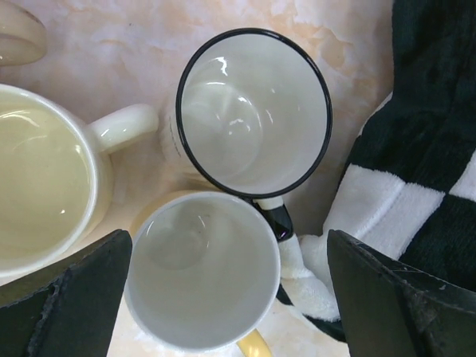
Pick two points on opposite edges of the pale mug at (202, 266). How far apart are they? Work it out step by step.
Physical span ~ 8.1 cm
Edges: (195, 351), (210, 191)
Apparent span = sqrt((210 - 195)**2 + (351 - 191)**2) = 161 px
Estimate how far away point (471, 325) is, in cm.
6.0
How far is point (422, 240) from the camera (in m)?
0.19
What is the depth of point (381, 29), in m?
0.31
